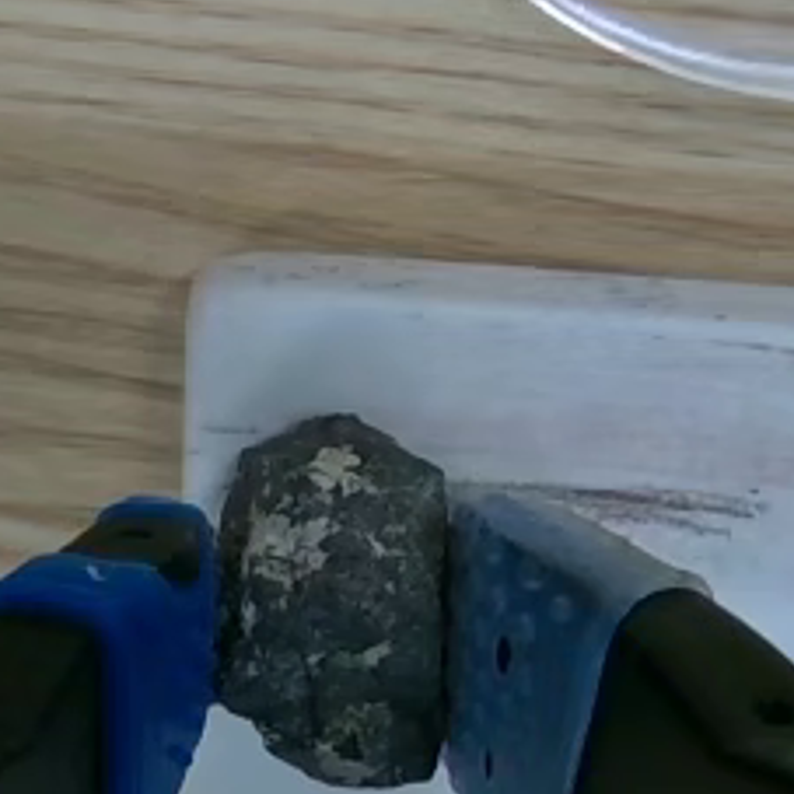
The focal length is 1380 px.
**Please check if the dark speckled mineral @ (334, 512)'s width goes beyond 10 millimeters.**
Yes

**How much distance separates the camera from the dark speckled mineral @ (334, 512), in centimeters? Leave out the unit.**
12.8

